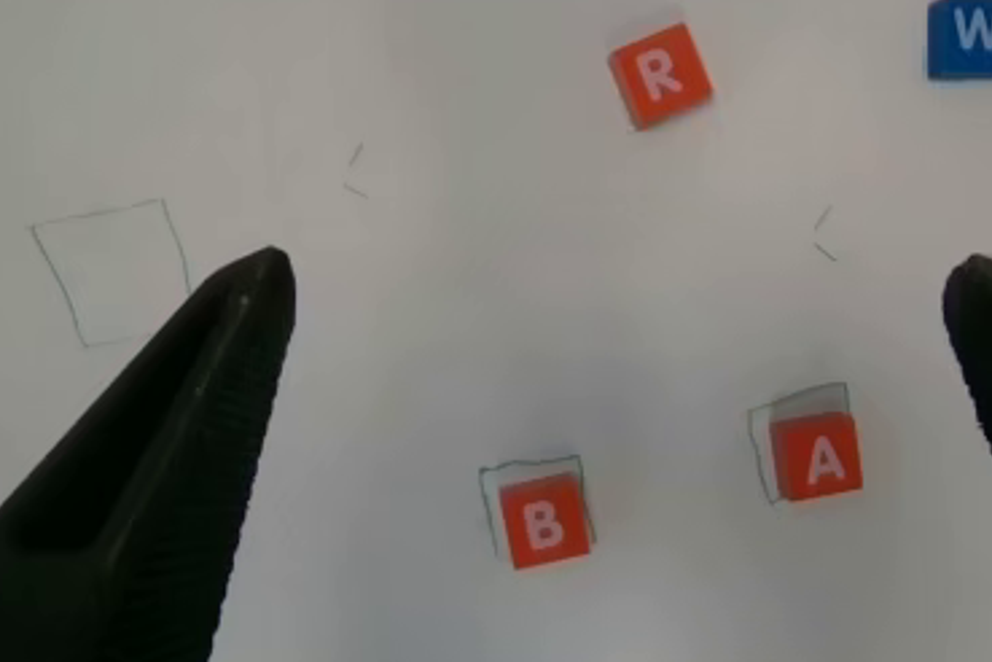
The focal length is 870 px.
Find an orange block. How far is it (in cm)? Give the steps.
Pixel: (547, 526)
Opposite edges: (538, 481), (554, 560)
Size in pixels = sqrt((554 - 538)**2 + (560 - 481)**2) = 81 px
Actual size ~ 3.1 cm
Distance = focal length * actual size / size in pixels = 870 * 3.1 / 81 = 33.3 cm
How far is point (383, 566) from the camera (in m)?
0.337
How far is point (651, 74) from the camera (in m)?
0.323
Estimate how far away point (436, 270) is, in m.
0.334
